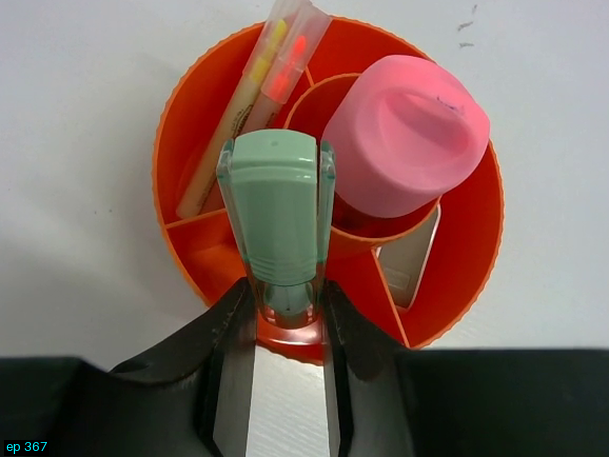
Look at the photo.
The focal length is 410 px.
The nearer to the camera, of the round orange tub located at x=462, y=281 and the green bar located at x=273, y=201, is the green bar.
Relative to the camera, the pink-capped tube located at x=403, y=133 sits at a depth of 11 centimeters.
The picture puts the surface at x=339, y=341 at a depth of 9 centimeters.
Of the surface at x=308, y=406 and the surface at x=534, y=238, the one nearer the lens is the surface at x=308, y=406.
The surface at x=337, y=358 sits 8 centimeters from the camera.
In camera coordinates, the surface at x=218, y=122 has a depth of 20 centimeters.
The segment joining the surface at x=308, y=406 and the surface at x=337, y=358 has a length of 17 centimeters.
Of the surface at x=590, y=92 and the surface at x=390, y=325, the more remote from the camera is the surface at x=590, y=92.
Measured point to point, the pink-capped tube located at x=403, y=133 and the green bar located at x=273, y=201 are 4 centimeters apart.
